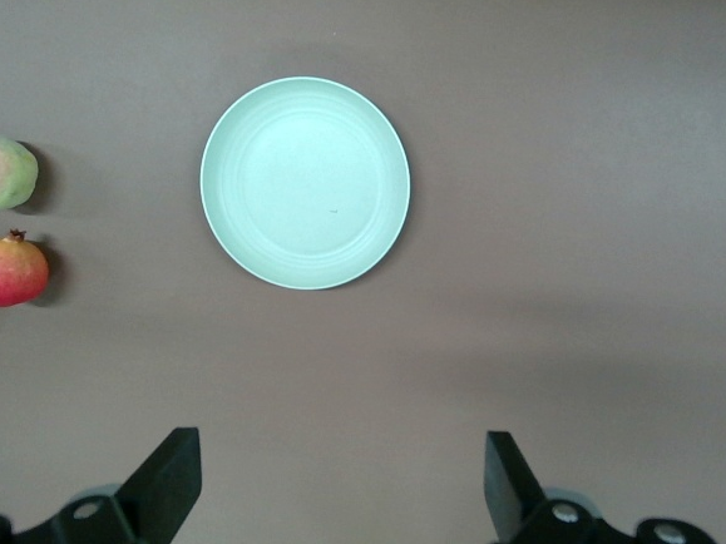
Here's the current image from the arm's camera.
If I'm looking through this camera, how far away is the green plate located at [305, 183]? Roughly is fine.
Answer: 545 millimeters
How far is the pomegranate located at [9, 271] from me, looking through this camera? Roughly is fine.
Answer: 521 millimeters
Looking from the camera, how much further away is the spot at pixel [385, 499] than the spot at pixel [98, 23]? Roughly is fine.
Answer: 98 millimeters
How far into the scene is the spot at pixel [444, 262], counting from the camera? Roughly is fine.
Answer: 560 millimeters
